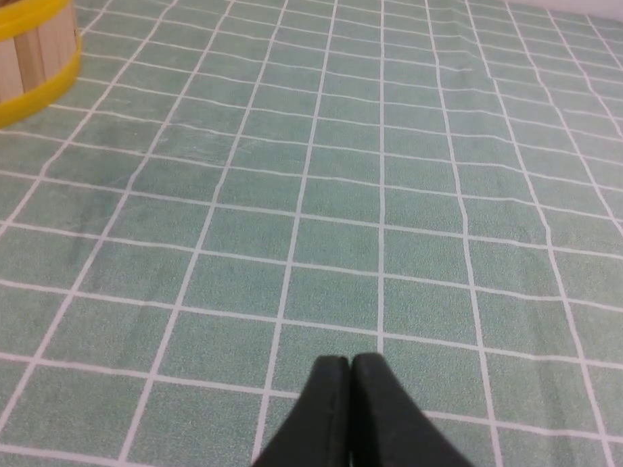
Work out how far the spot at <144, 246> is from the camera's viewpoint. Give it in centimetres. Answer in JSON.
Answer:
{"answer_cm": 32.5}
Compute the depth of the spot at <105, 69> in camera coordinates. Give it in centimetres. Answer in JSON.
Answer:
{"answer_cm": 46.3}
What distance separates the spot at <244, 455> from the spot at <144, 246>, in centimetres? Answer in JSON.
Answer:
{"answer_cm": 13.2}
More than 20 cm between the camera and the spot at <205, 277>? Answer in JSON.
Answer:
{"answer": true}
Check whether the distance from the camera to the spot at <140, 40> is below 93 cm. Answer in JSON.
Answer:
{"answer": true}
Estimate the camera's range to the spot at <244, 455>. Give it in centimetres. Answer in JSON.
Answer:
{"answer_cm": 24.1}
